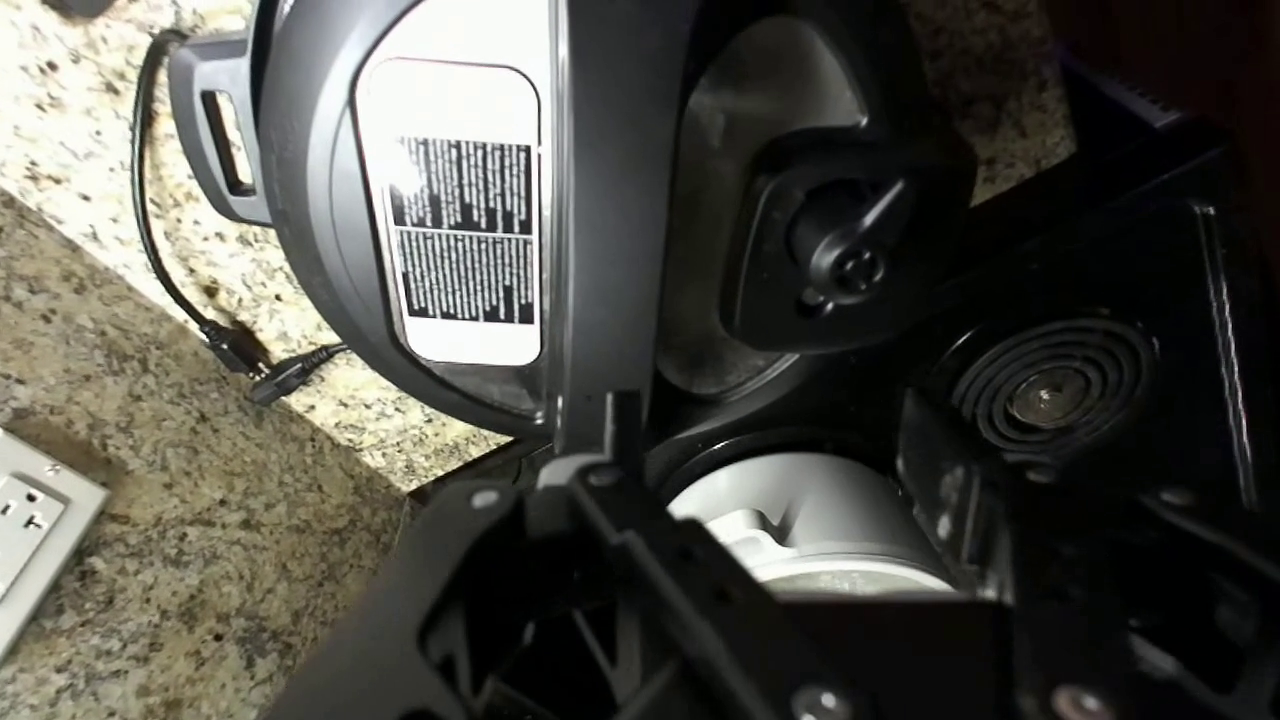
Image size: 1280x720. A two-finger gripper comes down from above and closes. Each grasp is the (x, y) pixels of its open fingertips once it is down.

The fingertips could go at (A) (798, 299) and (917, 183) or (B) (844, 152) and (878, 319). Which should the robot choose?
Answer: B

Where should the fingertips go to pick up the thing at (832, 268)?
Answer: [[839, 172], [868, 308]]

